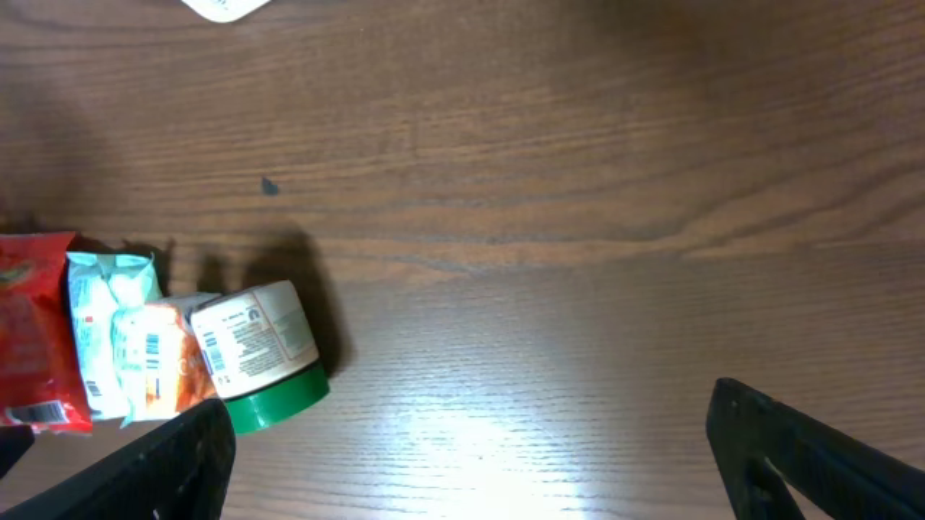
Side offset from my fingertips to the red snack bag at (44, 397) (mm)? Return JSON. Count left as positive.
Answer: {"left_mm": 313}
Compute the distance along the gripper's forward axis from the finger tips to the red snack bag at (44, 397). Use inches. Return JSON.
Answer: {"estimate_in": 7.9}
